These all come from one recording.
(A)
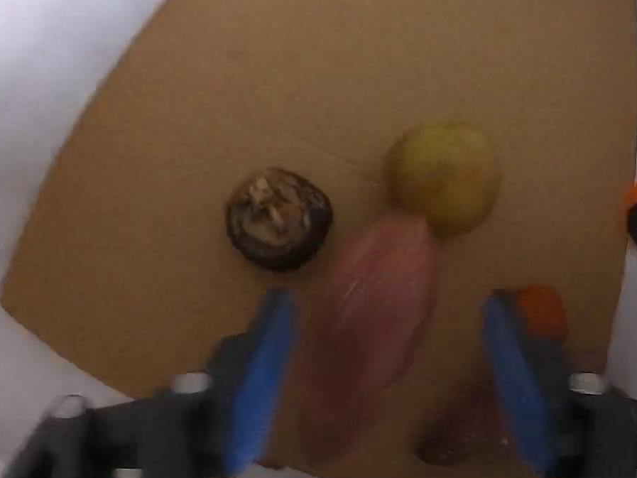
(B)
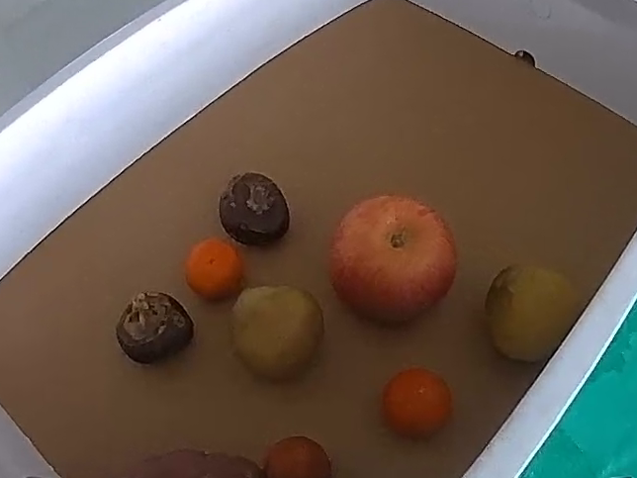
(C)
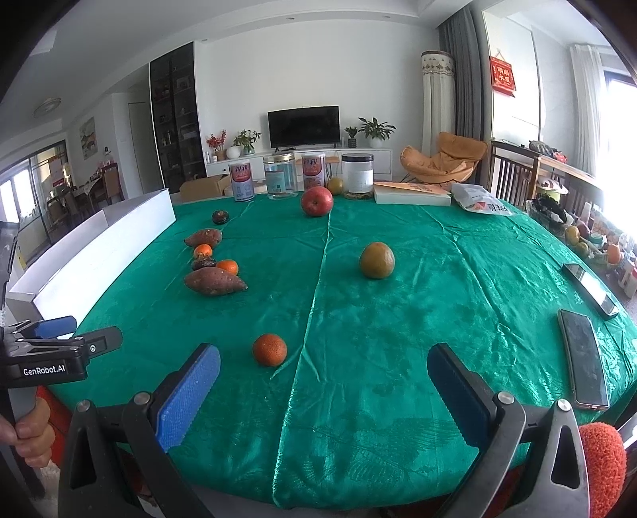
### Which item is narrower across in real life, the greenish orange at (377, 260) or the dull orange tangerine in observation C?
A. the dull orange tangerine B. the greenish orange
A

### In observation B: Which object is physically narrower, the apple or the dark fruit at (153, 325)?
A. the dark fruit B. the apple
A

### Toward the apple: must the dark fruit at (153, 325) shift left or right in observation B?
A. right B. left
A

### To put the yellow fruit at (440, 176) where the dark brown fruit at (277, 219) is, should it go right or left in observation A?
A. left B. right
A

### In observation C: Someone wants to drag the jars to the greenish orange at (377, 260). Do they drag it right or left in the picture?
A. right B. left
A

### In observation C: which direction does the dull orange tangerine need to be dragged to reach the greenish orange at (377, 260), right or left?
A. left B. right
B

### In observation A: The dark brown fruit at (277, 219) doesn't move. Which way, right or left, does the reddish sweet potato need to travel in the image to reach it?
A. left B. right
A

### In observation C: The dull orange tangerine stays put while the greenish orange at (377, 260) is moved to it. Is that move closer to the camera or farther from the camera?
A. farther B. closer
B

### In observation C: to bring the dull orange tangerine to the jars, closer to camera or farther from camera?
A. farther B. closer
A

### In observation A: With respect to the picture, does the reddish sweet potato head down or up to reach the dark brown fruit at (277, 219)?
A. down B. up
B

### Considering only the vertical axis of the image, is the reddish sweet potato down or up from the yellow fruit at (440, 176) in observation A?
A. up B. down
B

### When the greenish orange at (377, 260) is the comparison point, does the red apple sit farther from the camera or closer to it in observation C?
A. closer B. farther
B

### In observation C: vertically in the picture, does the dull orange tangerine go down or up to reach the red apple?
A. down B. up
B

